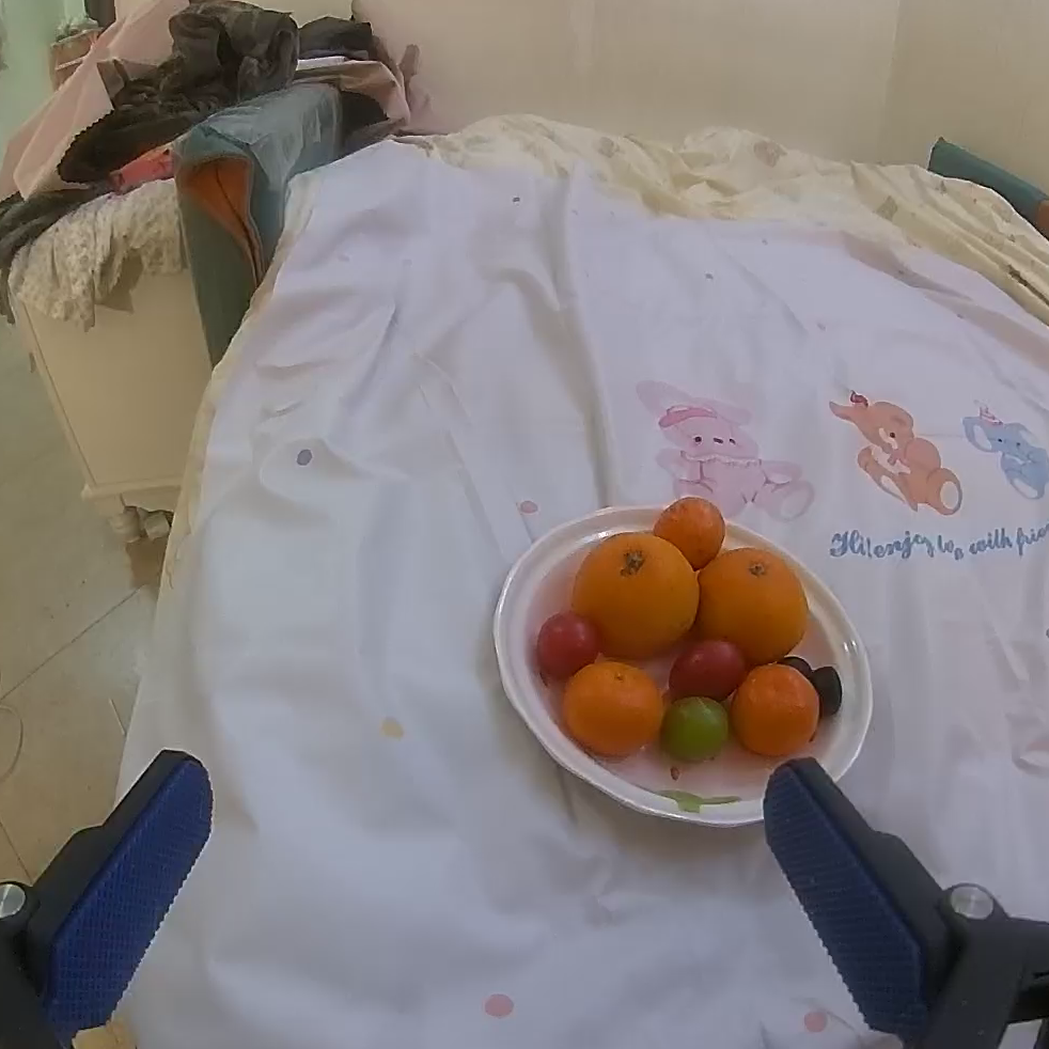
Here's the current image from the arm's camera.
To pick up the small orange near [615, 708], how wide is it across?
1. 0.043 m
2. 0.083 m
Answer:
1
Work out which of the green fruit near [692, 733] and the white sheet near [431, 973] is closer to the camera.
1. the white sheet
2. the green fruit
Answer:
1
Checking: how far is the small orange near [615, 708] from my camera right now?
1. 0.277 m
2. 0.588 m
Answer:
1
